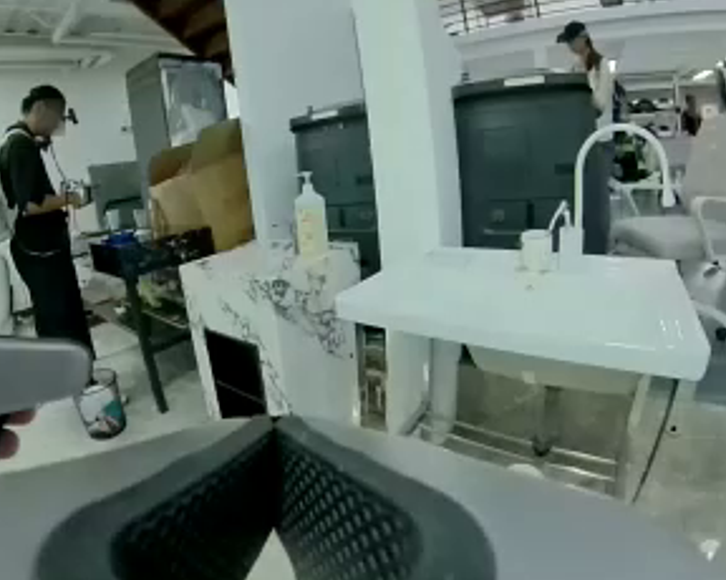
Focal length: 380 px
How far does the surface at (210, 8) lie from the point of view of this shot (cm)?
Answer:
233.6 cm
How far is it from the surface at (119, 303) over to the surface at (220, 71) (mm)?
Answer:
1875 mm
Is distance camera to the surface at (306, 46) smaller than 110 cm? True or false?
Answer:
false
